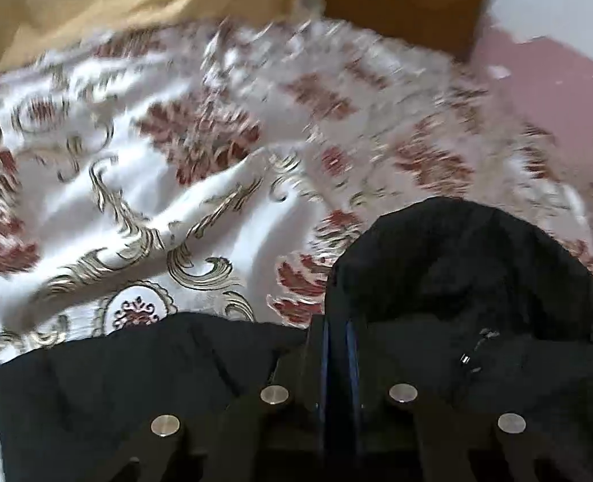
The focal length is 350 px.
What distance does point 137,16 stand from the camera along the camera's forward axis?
22.19 inches

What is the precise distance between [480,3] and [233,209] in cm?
146.3

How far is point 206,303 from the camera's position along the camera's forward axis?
0.269 meters

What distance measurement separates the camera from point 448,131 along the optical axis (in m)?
0.629

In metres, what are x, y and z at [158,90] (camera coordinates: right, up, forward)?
(-0.193, 0.202, 0.425)

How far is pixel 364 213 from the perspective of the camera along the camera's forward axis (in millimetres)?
403

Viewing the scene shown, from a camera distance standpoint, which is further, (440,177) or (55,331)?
(440,177)

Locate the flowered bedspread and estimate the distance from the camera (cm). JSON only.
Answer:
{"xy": [111, 179], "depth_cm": 31.2}

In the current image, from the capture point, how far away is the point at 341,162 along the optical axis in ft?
1.476

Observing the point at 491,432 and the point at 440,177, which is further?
the point at 440,177

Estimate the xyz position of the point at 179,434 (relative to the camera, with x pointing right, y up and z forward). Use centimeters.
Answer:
(-2.6, -4.0, 6.3)

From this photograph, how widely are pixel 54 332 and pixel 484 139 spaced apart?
0.816m

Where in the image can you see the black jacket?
(455, 271)

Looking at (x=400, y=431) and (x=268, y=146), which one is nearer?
(x=400, y=431)

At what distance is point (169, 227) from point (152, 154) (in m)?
0.105

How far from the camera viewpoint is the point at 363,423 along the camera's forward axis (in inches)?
2.67

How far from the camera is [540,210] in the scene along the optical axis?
544 mm

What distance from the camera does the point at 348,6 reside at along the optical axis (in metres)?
1.066

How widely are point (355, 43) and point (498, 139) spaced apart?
531 millimetres
